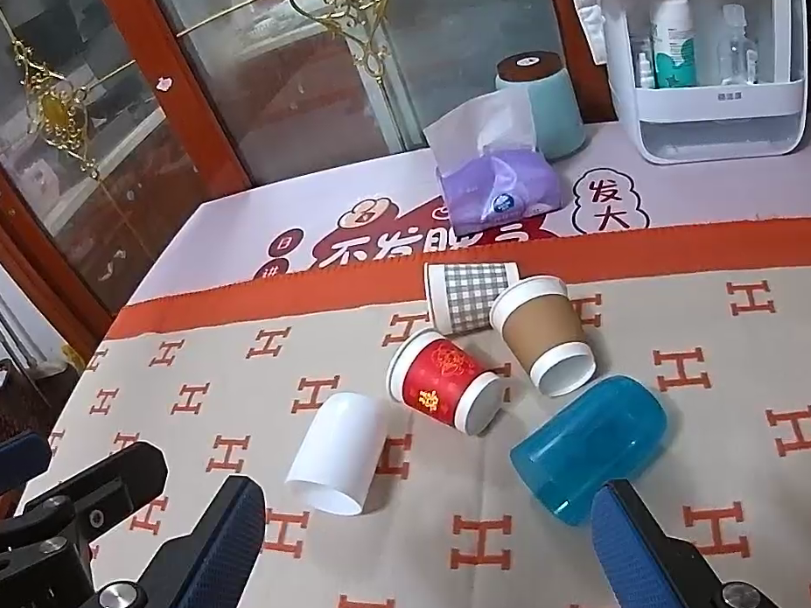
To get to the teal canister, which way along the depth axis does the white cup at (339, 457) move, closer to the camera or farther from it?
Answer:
farther
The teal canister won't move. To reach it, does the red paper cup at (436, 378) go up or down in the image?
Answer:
up
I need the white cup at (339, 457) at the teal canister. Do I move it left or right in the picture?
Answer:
right
